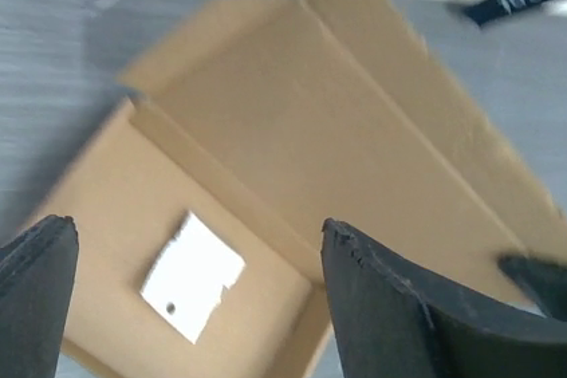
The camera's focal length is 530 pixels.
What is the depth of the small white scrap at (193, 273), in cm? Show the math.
True span ≈ 6.4 cm
Opposite edges: (165, 318), (217, 237)
Span in pixels = sqrt((217 - 165)^2 + (318 - 237)^2) = 96 px
Depth = focal length * true span / span in pixels = 530 * 6.4 / 96 = 35.3 cm
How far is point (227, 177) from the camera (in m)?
0.331
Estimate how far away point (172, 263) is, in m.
0.344
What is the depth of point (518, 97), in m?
0.564
